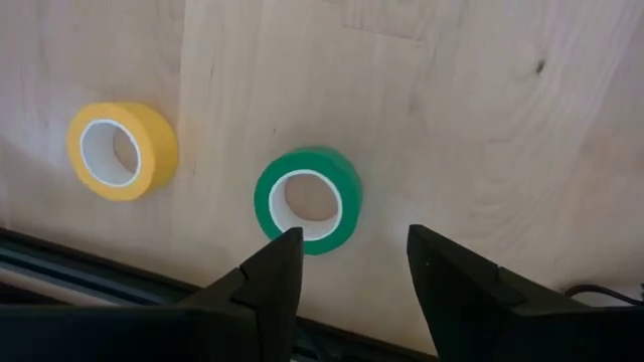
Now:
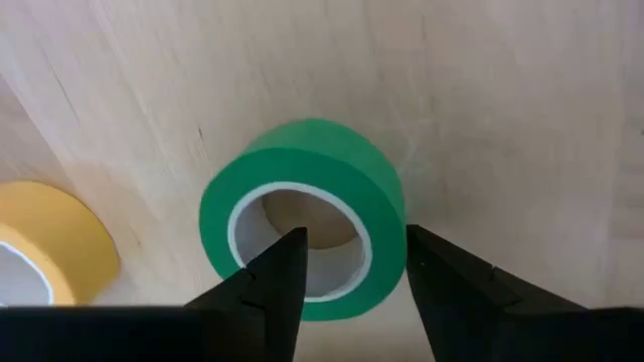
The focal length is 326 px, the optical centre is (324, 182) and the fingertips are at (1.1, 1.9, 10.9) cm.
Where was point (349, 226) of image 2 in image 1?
[335, 203]
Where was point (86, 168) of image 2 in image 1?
[192, 119]
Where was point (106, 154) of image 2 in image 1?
[210, 120]
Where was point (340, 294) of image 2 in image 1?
[315, 238]
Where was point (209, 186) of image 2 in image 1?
[271, 163]
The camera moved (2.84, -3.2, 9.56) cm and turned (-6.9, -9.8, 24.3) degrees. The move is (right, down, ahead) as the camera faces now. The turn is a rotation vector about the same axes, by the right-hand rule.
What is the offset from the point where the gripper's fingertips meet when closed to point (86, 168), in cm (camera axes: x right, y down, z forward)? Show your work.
Match in image 1: (192, 119)
Lens distortion: small
Without the rotation = (192, 119) rotated by (6.9, 9.8, -24.3) degrees = (229, 130)
Shift in x = 229 - 86 = 143 px
Pixels from centre = 229 - 324 = -95 px
Depth = (focal length * move right - pixels from centre * move ahead) / shift = (326 * 2.84 - (-95) * 9.56) / 143 = (925.84 - (-908.2)) / 143 = 1834.04 / 143 = 12.8 cm
Right of the camera ~ -9.5 cm
Down from the camera ~ -0.6 cm
Offset = (right, down, depth) - fingertips = (-9.5, -0.6, 12.8) - (1.1, 1.9, 10.9) = (-10.6, -2.5, 1.9) cm
Between the fingers? no
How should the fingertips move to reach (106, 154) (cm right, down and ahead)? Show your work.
Match in image 1: (210, 120)
Lens distortion: small
Without the rotation = (210, 120) rotated by (6.9, 9.8, -24.3) degrees = (244, 124)
Shift in x = 244 - 106 = 138 px
Pixels from centre = 244 - 324 = -80 px
Depth = (focal length * move right - pixels from centre * move ahead) / shift = (326 * 2.84 - (-80) * 9.56) / 138 = (925.84 - (-764.8)) / 138 = 1690.64 / 138 = 12.3 cm
Right of the camera ~ -8.4 cm
Down from the camera ~ -1.1 cm
Offset = (right, down, depth) - fingertips = (-8.4, -1.1, 12.3) - (1.1, 1.9, 10.9) = (-9.5, -3.0, 1.4) cm
Between the fingers? no
